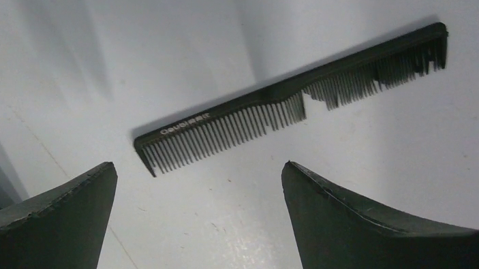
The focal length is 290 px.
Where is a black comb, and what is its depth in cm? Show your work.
Pixel: (387, 65)
Opposite edges: (140, 157), (446, 43)
Size in the image = sqrt((446 - 140)^2 + (157 - 43)^2) = 327 px
Physical size ≈ 18.6 cm
Depth = focal length * physical size / size in the image = 290 * 18.6 / 327 = 16.5 cm
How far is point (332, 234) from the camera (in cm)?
9.4
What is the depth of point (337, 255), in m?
0.091
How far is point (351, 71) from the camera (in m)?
0.166
